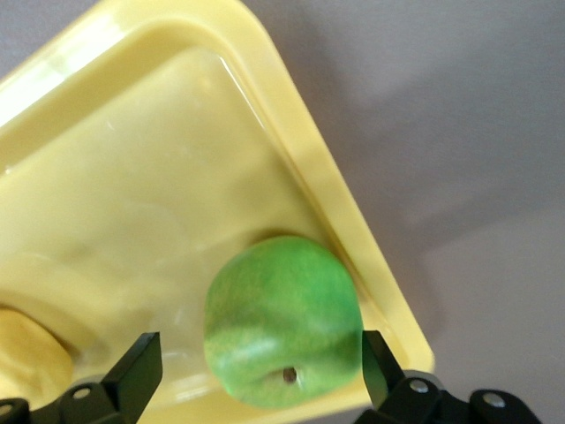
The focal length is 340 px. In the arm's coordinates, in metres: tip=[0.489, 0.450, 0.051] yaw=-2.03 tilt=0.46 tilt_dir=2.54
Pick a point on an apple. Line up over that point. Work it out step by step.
Apple: at (282, 331)
Spot straight below the gripper: (261, 337)
Offset right in the image ≈ 0.011 m
Offset up in the image ≈ 0.021 m
Image right, in the arm's axes = (cos(yaw), sin(yaw)) = (cos(-2.03), sin(-2.03)) = (-0.443, -0.896)
Image up, in the arm's axes = (-sin(yaw), cos(yaw)) = (0.896, -0.443)
Move = offset right × image right + offset up × image up = 0.011 × (-0.443, -0.896) + 0.021 × (0.896, -0.443) = (0.014, -0.019) m
Target = tip + move = (0.489, 0.450) + (0.014, -0.019) = (0.503, 0.431) m
Length of the move = √(0.014² + (-0.019)²) = 0.024 m
Lined up before the move (within 0.02 m)? 0.024 ≥ 0.02, so no
